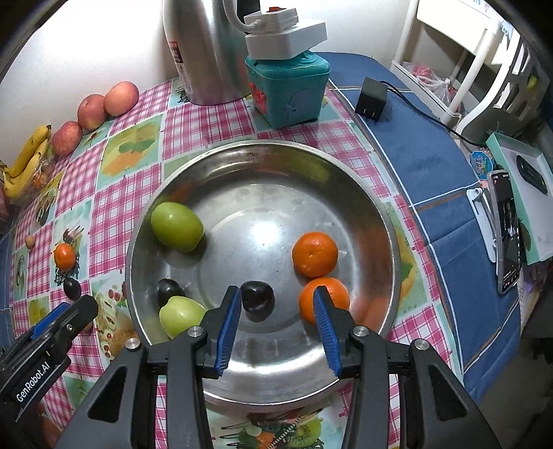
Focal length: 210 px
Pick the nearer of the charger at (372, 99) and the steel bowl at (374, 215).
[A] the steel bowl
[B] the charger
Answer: A
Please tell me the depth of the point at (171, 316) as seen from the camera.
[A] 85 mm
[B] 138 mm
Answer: B
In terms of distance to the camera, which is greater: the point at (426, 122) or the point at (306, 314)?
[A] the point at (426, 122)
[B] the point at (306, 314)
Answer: A
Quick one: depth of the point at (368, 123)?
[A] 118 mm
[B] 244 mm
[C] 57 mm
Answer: B
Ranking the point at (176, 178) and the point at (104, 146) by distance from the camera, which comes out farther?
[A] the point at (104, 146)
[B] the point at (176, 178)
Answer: A
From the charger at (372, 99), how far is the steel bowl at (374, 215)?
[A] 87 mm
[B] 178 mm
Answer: B
